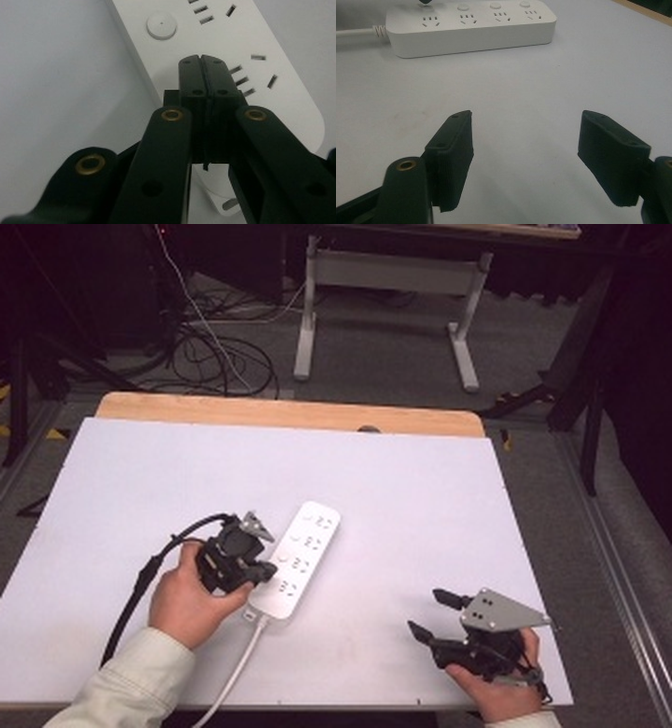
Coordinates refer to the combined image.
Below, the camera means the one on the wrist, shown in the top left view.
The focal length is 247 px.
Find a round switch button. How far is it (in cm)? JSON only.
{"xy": [161, 25], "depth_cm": 12.2}
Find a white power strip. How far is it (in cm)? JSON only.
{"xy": [215, 24], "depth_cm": 12.6}
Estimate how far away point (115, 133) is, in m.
0.139
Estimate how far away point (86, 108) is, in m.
0.141
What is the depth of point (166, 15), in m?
0.123
